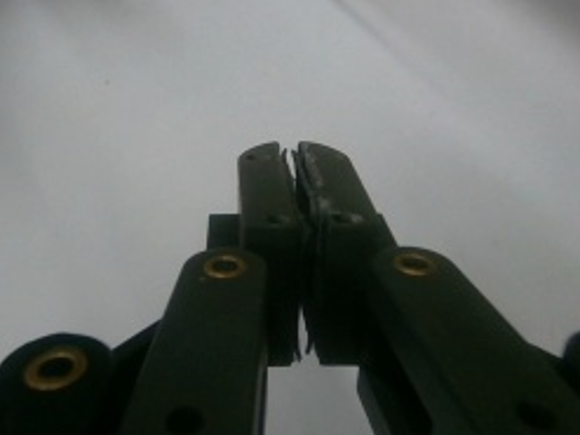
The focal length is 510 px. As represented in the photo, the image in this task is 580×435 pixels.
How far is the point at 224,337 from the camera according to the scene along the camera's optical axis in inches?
2.53

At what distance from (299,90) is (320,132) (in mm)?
22

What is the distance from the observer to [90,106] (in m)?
0.220

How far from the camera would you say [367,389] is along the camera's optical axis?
8.4 centimetres

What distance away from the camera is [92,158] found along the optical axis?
8.16 inches

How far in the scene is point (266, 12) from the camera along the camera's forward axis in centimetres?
21.4

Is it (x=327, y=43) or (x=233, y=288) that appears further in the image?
(x=327, y=43)

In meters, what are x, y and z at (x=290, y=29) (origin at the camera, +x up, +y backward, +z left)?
(0.077, -0.207, 0.000)

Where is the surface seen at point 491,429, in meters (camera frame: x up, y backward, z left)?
(-0.021, -0.053, -0.020)

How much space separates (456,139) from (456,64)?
0.030 m

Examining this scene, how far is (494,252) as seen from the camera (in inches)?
5.89

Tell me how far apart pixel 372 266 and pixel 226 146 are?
12.2 cm

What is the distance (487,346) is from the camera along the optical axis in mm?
64

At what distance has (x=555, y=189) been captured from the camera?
0.152 metres

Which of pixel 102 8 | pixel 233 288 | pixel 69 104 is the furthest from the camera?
pixel 102 8

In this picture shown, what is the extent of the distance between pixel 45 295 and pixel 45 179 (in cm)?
5.3

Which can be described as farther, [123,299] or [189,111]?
[189,111]

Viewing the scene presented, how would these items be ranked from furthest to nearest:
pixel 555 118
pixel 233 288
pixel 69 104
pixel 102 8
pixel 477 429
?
1. pixel 102 8
2. pixel 69 104
3. pixel 555 118
4. pixel 233 288
5. pixel 477 429

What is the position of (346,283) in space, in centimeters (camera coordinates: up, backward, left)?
(-1.1, -8.6, -0.9)

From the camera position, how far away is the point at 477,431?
0.052m

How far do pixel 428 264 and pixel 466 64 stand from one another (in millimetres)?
120

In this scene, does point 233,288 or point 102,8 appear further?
point 102,8

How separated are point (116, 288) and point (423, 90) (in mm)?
128
